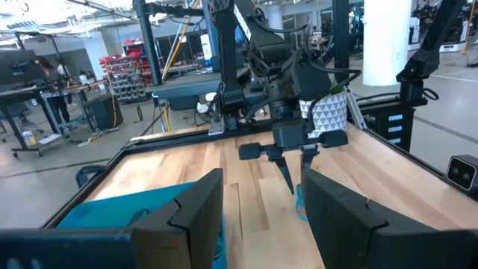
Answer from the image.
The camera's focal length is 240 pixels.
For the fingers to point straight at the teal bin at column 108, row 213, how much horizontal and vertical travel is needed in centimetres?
Left by 25.0 cm, down by 22.2 cm.
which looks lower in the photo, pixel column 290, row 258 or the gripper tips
Pixel column 290, row 258.
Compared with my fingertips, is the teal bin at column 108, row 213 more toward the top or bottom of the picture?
Bottom.
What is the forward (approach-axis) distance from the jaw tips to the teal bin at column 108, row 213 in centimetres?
~26.2 cm.
